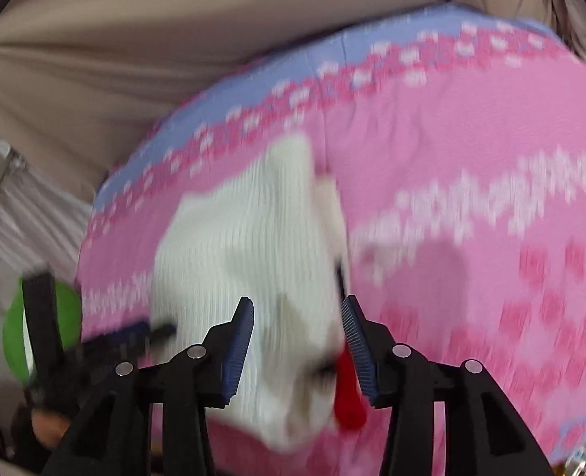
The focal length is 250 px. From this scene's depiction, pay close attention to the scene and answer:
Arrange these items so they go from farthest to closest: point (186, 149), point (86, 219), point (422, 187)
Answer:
point (86, 219)
point (186, 149)
point (422, 187)

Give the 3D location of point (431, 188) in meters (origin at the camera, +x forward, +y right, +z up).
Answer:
(0.210, 0.131, 0.047)

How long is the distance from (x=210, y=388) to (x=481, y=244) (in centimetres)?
21.8

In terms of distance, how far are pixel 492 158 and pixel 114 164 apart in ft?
3.46

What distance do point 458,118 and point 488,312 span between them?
0.683ft

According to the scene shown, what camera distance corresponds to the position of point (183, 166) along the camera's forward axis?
0.44 metres

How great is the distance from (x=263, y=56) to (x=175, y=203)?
16.23 inches

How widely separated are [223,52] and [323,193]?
48.2 centimetres

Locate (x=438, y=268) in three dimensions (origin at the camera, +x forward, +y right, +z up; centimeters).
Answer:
(18.4, 12.1, -2.6)

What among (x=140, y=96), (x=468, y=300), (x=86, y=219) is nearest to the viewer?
(x=468, y=300)

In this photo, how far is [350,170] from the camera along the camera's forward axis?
260 millimetres

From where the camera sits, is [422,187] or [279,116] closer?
[422,187]

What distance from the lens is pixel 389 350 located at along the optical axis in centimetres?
7.7

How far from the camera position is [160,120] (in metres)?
0.66

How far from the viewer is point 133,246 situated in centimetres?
44.3

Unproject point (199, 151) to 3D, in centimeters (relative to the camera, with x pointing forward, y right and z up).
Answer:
(43.3, -17.8, 16.4)

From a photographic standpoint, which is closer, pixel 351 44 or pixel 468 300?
pixel 468 300

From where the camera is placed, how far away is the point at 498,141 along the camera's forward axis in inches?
7.24

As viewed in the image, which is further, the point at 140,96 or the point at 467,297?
the point at 140,96

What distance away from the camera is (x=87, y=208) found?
0.72 metres

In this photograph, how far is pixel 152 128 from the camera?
2.214ft

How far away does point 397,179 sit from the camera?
0.754ft

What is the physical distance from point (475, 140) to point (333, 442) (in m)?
0.33
